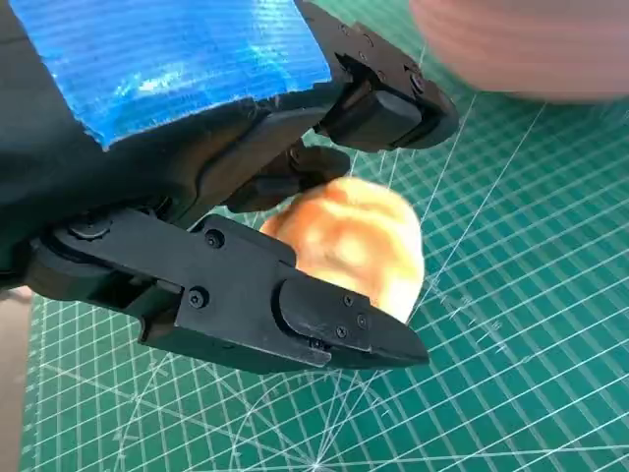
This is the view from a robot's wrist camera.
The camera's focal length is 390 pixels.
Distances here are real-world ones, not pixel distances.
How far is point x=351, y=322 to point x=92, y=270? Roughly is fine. 0.06 meters
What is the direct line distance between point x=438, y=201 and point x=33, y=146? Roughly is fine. 0.18 meters
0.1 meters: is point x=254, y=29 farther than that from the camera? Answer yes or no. no
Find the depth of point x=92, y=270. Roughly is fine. 0.06 meters
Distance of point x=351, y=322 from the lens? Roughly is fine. 0.09 meters
